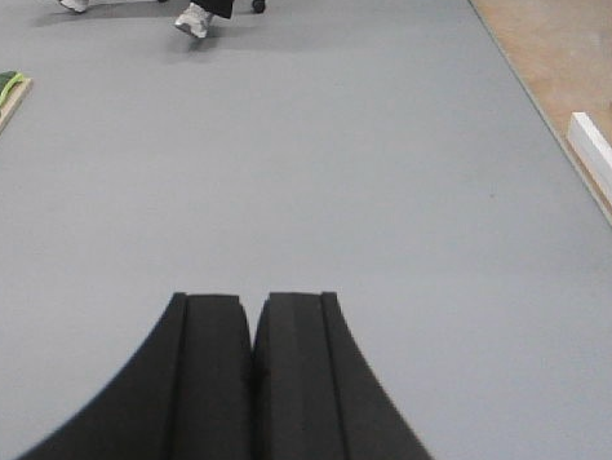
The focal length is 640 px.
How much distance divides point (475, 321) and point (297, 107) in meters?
0.885

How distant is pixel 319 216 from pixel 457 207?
32.1 centimetres

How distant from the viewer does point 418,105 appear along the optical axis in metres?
1.879

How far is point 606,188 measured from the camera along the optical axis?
1.499 meters

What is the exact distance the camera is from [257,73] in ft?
6.753

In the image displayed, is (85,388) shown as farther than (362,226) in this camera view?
No

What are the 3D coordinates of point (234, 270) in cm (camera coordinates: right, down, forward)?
(-15.4, 8.7, 136.8)

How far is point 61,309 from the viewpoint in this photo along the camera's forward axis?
128.9 centimetres

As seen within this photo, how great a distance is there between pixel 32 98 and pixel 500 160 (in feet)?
4.656

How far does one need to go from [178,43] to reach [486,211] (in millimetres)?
1315

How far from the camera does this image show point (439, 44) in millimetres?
2186

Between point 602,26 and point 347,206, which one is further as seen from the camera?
point 602,26

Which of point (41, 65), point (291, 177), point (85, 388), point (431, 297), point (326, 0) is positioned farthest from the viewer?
point (326, 0)

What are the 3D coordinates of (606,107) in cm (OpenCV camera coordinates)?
(82.5, -34.0, 182.3)

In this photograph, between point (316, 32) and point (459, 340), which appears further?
point (316, 32)

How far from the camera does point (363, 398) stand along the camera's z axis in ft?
0.370

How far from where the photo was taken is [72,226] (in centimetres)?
148.6

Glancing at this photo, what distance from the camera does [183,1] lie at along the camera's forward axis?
2560 millimetres

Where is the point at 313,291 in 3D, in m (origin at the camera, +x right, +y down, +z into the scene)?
(0.013, 0.119, 1.265)

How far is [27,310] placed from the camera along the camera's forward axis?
1.287 metres

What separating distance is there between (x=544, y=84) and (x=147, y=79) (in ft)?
4.042

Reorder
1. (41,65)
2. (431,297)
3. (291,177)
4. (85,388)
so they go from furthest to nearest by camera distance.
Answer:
(41,65) > (291,177) > (431,297) > (85,388)

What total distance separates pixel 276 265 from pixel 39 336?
1.627ft
